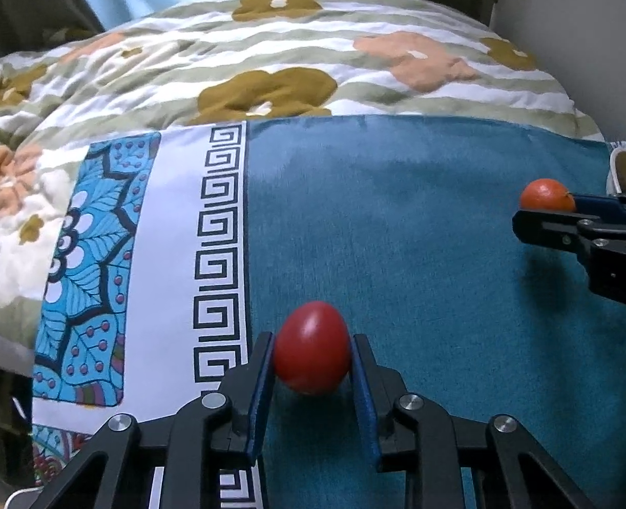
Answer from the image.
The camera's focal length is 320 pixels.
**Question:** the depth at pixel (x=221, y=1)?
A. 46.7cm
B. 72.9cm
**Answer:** B. 72.9cm

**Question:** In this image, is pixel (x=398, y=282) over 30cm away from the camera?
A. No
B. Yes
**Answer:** A. No

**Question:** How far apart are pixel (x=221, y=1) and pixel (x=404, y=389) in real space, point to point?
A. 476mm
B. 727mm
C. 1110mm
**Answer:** C. 1110mm

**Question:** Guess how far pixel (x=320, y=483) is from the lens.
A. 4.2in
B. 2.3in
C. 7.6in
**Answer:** A. 4.2in

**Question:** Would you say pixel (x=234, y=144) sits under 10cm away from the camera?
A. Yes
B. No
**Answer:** B. No

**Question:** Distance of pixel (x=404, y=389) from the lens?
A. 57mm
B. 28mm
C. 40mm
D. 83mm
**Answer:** D. 83mm

